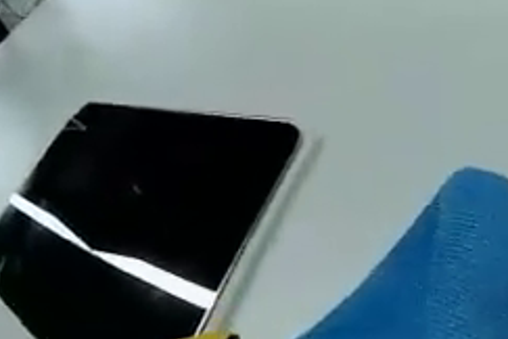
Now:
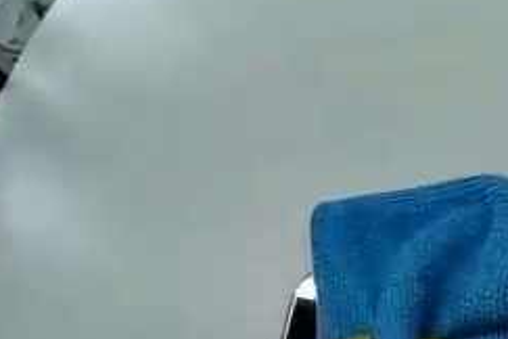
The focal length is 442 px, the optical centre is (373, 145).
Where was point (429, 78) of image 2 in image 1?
[170, 30]
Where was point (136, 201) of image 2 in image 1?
[46, 83]
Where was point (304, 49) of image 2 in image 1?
[141, 19]
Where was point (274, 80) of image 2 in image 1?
[123, 32]
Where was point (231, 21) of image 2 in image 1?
[126, 6]
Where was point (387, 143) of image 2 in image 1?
[139, 55]
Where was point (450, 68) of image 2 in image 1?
[180, 26]
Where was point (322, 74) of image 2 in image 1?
[139, 29]
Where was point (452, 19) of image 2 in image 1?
[198, 7]
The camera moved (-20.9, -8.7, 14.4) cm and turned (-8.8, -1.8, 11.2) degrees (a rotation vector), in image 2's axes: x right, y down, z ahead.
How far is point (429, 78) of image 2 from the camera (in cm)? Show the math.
Same point in image 1: (170, 30)
Lens distortion: too large to triangulate
Depth by eye: about 18.8 cm
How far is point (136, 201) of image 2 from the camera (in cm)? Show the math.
Same point in image 1: (46, 83)
Lens distortion: too large to triangulate
Depth by eye: about 22.4 cm
